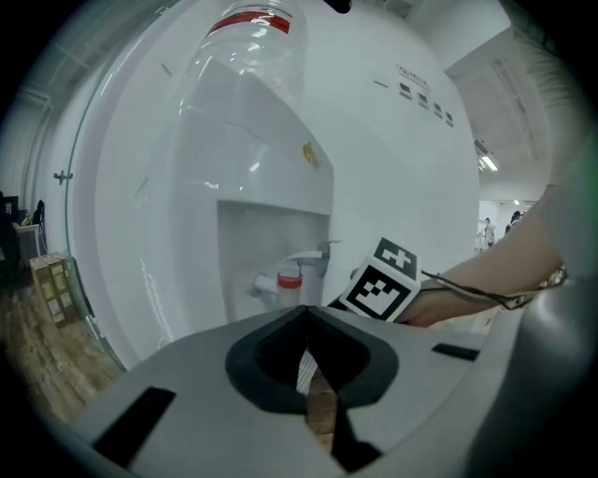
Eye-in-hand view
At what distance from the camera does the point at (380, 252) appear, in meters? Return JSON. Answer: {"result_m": 0.152}
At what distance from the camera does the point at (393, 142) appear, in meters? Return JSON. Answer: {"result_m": 0.457}
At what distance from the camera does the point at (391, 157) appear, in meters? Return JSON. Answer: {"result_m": 0.465}
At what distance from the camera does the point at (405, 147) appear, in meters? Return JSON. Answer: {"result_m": 0.466}
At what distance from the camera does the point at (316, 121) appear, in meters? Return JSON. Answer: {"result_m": 0.414}
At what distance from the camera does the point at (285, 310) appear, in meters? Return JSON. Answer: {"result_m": 0.099}
